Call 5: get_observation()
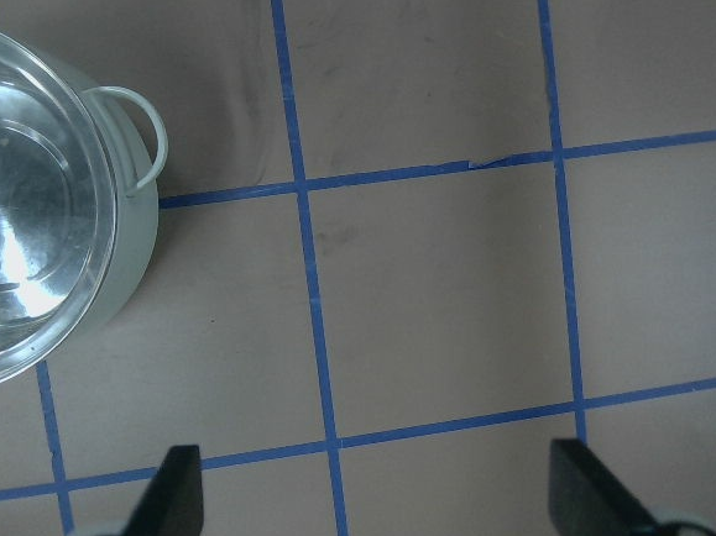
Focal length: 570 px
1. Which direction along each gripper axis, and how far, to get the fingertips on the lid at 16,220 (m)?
0.259 m to the left, 0.050 m up, 0.297 m forward.
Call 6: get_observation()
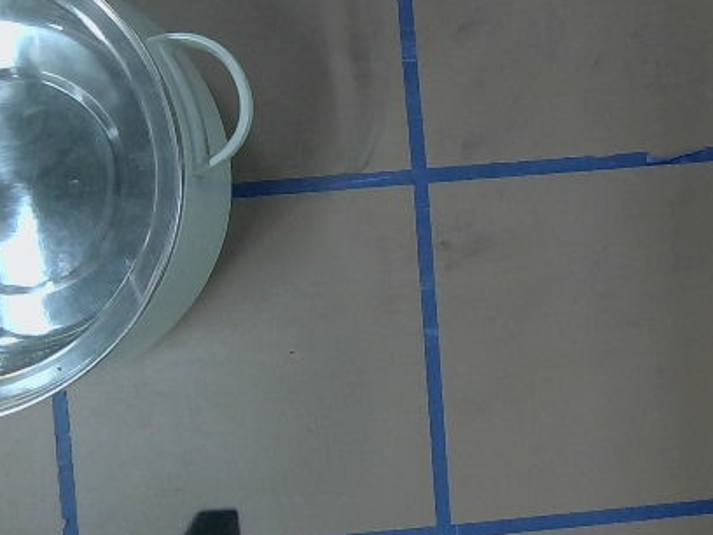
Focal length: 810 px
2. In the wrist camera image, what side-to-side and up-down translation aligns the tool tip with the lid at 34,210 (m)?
0.244 m to the left, 0.037 m up.
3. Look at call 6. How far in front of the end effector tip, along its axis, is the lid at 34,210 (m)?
Approx. 0.328 m.
